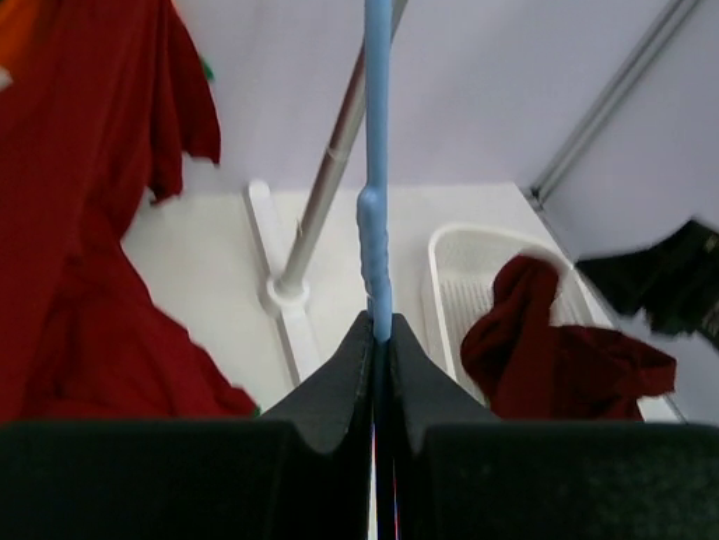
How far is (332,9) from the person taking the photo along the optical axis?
1.953ft

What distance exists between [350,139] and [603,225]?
64.0 cm

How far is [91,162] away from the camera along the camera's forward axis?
17.27 inches

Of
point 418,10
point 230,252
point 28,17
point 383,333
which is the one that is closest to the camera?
point 383,333

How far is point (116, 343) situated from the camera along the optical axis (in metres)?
0.526

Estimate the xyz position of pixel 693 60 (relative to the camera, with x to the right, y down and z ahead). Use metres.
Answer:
(0.494, -0.310, 0.767)

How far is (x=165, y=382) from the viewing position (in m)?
0.520

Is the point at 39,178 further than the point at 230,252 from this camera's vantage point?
No

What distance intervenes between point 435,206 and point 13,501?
0.887 metres

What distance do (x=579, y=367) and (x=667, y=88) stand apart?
483 mm

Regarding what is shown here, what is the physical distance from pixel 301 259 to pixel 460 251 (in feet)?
0.879

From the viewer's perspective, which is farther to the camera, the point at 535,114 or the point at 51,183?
the point at 535,114

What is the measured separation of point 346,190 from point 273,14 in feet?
1.054

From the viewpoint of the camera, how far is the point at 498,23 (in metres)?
0.694

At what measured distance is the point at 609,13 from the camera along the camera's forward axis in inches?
29.40

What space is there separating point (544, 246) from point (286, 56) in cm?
44.5

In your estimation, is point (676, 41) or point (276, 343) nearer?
point (276, 343)

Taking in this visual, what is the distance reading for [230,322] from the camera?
649mm

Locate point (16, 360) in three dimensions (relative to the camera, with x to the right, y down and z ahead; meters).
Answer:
(-0.246, 0.064, 0.403)

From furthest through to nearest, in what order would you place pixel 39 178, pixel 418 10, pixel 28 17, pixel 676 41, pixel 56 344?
pixel 676 41 → pixel 418 10 → pixel 56 344 → pixel 39 178 → pixel 28 17

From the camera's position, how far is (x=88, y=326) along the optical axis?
0.527 m

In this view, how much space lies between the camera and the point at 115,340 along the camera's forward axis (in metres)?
0.526

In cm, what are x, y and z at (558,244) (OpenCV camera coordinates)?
(36.2, -4.7, 97.0)
